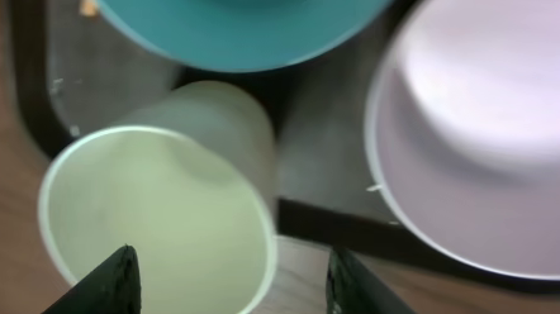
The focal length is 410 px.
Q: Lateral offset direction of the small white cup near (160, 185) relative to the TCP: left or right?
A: Going by the photo, left.
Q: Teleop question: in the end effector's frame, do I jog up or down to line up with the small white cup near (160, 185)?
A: Move the gripper down.
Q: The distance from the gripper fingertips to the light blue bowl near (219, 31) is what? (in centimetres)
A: 9.6 cm.
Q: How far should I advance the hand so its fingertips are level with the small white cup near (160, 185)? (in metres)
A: Something like 0.076 m.
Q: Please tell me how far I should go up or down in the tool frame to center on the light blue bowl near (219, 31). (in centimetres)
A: The gripper should go 4.1 cm up.
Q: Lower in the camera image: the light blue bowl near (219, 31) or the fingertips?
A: The fingertips are lower in the camera image.
